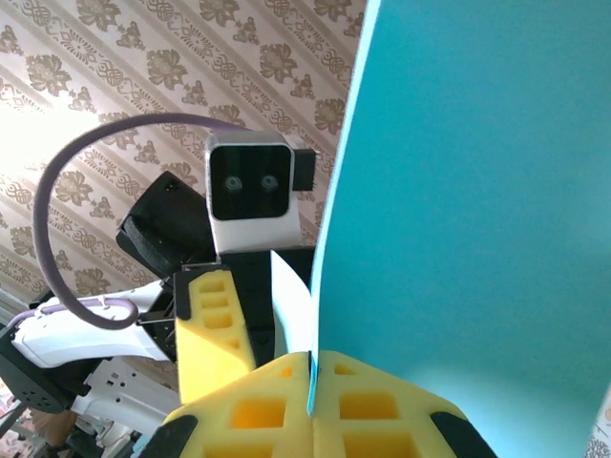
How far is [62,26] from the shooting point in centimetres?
61.2

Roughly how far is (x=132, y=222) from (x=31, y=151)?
1.886 ft

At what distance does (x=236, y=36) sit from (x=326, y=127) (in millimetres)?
225

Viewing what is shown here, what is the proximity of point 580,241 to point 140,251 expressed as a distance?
0.26 m

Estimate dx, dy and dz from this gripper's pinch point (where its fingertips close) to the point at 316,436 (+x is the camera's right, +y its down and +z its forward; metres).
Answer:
(0.000, -0.004, -0.036)

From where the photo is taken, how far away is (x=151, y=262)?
27.5 cm

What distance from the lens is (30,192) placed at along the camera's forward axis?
27.02 inches

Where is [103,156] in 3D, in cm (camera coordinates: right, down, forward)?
(-37.9, -13.5, 68.5)

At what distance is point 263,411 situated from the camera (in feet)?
0.23

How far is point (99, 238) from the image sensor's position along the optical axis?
72.8 centimetres

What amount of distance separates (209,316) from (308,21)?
2.130 ft

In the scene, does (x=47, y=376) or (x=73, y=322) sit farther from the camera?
(x=47, y=376)

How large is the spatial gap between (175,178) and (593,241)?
0.25 metres

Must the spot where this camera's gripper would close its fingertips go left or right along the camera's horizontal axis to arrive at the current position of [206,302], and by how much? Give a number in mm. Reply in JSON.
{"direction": "left", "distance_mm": 44}

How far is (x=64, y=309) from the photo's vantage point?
15.28 inches

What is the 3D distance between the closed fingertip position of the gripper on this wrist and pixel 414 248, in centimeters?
5.3

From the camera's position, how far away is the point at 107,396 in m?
0.44

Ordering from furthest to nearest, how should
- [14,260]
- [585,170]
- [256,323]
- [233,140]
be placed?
[14,260] > [256,323] > [233,140] > [585,170]

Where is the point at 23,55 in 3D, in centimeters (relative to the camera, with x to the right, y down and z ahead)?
(-48.0, -29.1, 62.1)

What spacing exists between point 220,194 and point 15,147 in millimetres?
684

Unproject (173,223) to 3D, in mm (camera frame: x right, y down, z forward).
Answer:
(-94, -3, 259)

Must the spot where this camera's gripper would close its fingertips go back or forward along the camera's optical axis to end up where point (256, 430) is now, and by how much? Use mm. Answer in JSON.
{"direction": "back", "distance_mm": 35}

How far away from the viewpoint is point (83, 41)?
2.039 feet

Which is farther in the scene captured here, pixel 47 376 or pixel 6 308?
pixel 6 308

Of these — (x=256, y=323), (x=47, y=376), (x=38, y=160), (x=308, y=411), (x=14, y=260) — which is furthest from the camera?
(x=14, y=260)

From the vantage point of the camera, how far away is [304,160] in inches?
7.79
